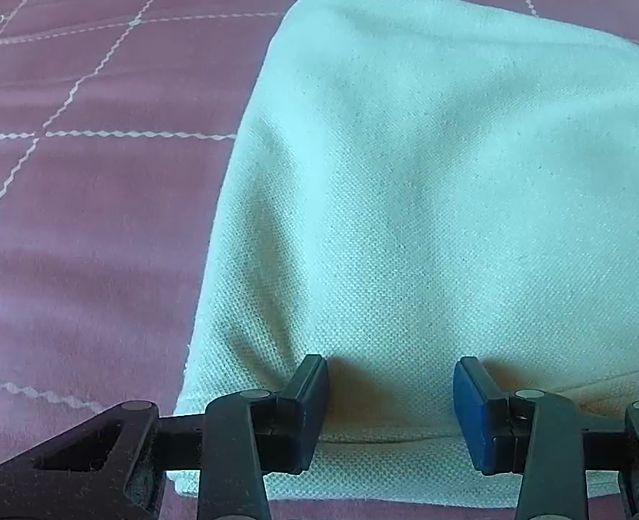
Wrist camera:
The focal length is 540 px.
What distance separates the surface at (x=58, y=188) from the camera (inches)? Roughly 9.8 inches.
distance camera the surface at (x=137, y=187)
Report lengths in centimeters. Roughly 24.6 centimeters.
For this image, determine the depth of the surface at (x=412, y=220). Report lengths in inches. Roughly 7.2 inches.
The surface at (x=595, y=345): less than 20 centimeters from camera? Yes.
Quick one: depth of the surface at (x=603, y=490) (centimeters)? Roughly 13.4 centimeters.
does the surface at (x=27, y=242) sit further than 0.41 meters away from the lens No.
